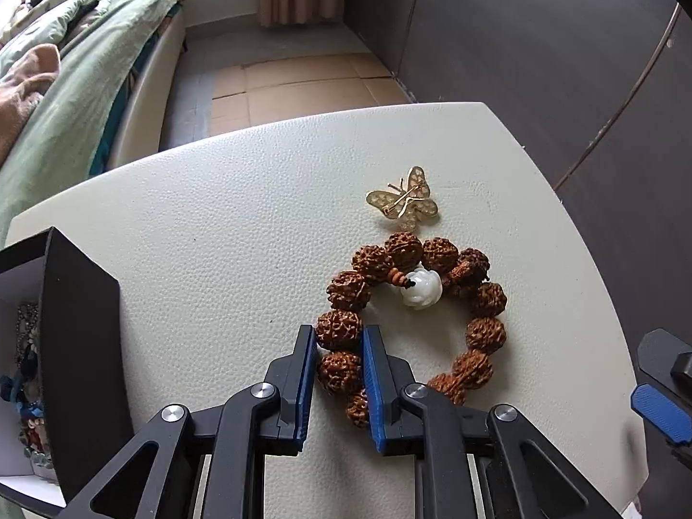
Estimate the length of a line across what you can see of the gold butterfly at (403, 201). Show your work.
True size ≈ 2.4 cm
Edges: (394, 185), (417, 223)
Size in pixels = √((417 - 394)² + (223 - 185)²) = 44 px
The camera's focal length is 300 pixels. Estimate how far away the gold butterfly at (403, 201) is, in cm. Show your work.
Depth = focal length × true size / size in pixels = 300 × 2.4 / 44 = 16.4 cm
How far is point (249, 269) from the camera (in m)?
0.140
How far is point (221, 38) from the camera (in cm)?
111.1
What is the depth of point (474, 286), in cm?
12.8
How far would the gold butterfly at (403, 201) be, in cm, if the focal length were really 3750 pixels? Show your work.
Depth = focal length × true size / size in pixels = 3750 × 2.4 / 44 = 204.5 cm
